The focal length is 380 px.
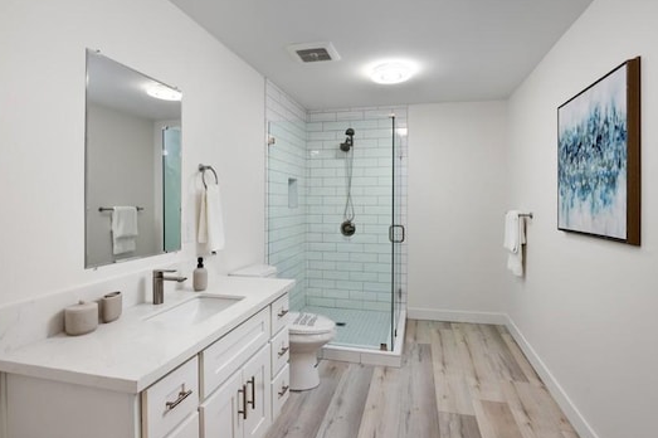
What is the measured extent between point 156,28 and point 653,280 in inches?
99.9

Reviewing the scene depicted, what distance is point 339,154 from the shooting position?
3.64m

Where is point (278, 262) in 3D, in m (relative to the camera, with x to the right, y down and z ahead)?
(-0.46, 0.39, 3.48)

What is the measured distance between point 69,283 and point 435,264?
11.6ft

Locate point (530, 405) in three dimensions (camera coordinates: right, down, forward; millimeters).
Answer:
(1293, 1198, 2486)

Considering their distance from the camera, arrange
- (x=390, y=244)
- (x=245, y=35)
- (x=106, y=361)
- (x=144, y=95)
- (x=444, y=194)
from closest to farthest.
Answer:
(x=106, y=361)
(x=144, y=95)
(x=245, y=35)
(x=390, y=244)
(x=444, y=194)

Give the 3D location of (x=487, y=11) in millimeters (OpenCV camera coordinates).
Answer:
(895, -1169, 2125)

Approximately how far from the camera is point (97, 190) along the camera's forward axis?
165 centimetres

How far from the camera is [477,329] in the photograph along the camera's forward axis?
4.00 m

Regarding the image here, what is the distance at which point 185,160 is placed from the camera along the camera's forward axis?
2.21m

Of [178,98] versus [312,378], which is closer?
[178,98]

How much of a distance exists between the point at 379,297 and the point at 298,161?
1513mm

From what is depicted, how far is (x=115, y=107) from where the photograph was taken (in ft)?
5.67

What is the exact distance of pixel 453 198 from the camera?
4.19m

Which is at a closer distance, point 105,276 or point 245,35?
point 105,276

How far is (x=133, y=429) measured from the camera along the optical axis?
1.14m

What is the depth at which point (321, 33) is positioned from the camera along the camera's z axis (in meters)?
2.39

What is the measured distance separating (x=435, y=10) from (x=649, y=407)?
2.11 m

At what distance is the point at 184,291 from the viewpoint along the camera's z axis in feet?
7.05

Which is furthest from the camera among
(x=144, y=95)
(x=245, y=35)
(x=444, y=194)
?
(x=444, y=194)

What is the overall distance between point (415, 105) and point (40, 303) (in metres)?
3.84

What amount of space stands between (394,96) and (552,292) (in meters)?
2.34

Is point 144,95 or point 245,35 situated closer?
point 144,95
